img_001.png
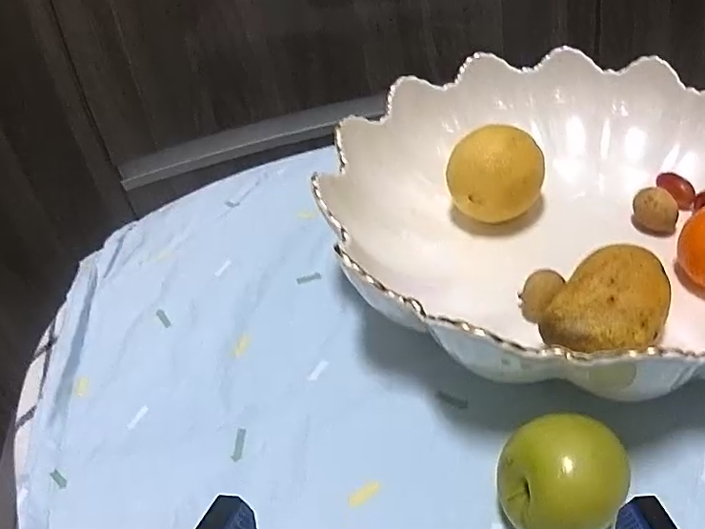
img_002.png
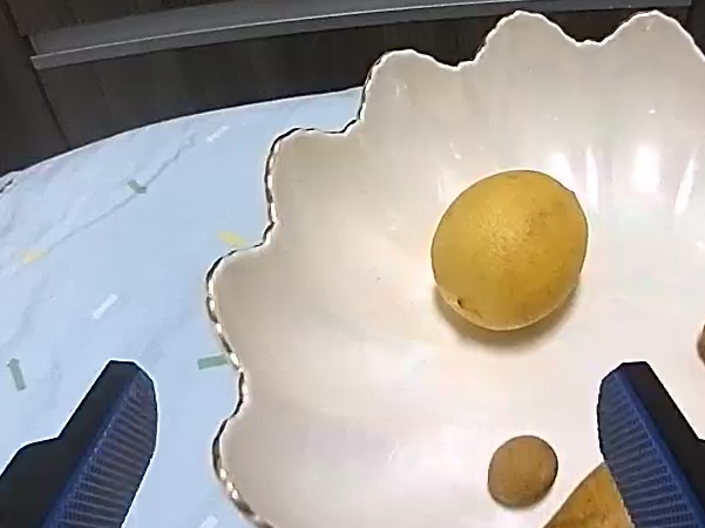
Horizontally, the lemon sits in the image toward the right.
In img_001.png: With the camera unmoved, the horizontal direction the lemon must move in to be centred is left.
